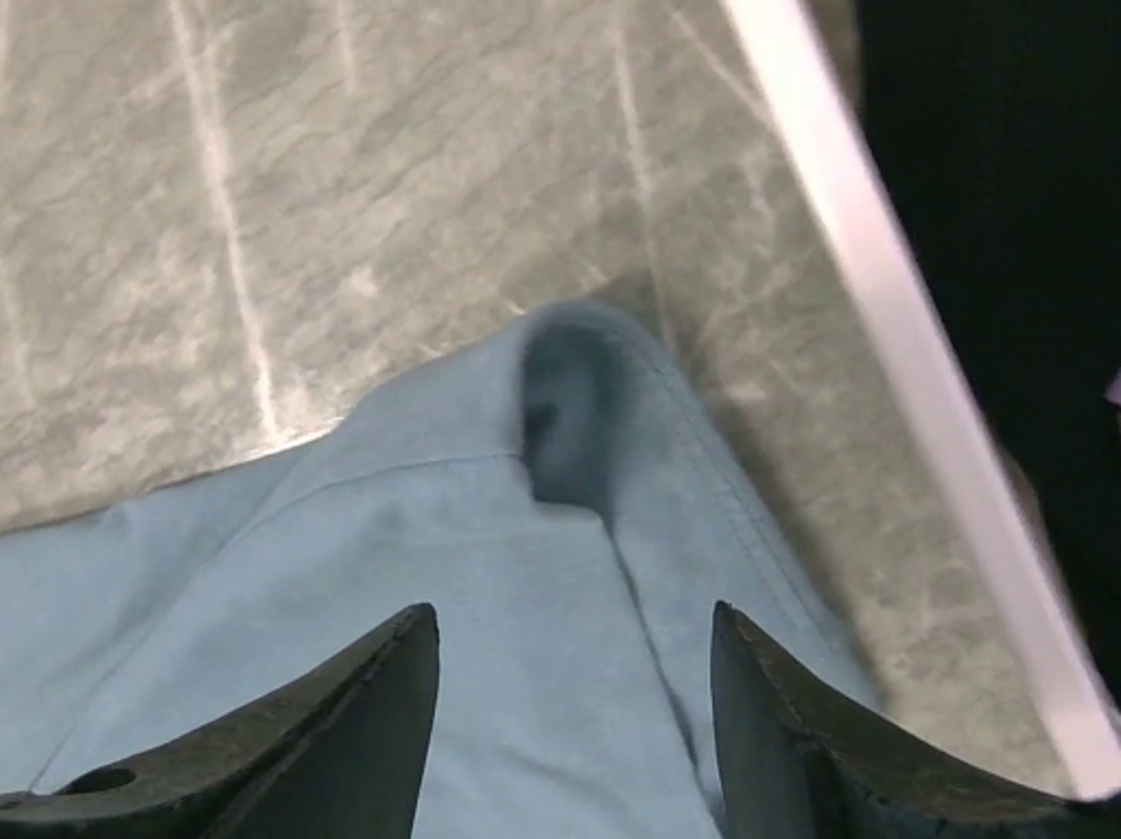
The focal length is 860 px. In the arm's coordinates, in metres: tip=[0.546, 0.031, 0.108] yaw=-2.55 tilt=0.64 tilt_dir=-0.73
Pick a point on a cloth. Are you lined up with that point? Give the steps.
Cloth: at (543, 486)
Going straight down, the gripper lands at: (645, 505)
Error right in the image ≈ -0.028 m
Error up in the image ≈ 0.005 m
Image right, in the arm's axes = (cos(yaw), sin(yaw)) = (cos(-2.55), sin(-2.55)) = (-0.830, -0.558)
Image up, in the arm's axes = (-sin(yaw), cos(yaw)) = (0.558, -0.830)
Move = error right * image right + error up * image up = -0.028 * (-0.830, -0.558) + 0.005 * (0.558, -0.830) = (0.026, 0.011) m
Goal = tip + move = (0.546, 0.031) + (0.026, 0.011) = (0.572, 0.042) m
Distance to move = sqrt(0.026^2 + 0.011^2) = 0.028 m
Lined up (within 0.02 m)? 0.028 >= 0.02, so no
